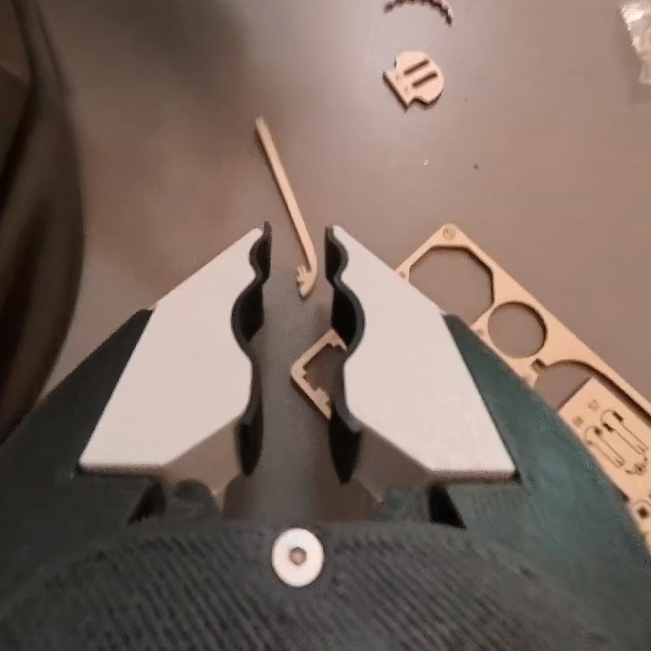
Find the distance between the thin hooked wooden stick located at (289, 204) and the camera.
Approximately 176 millimeters
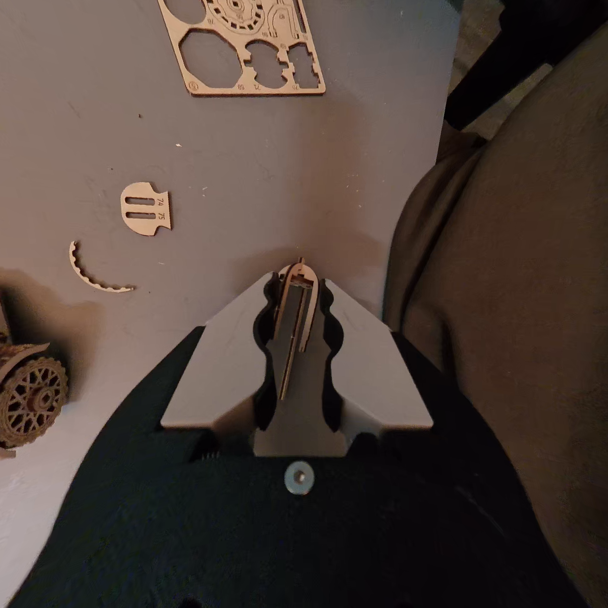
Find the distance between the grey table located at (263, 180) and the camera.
Approximately 160 millimeters
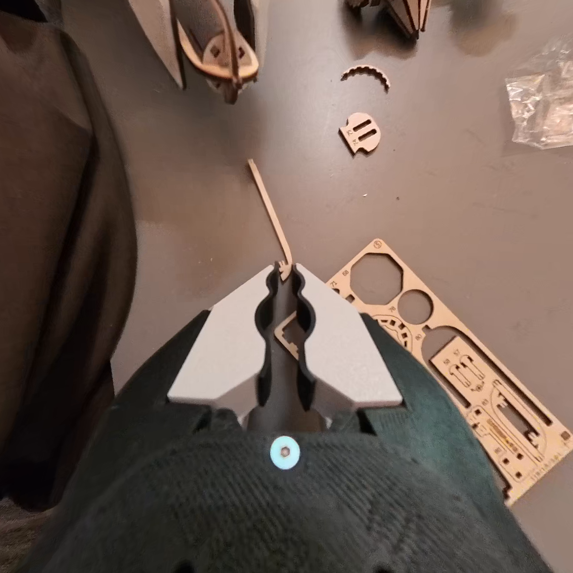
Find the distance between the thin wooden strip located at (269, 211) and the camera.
Approximately 157 millimeters
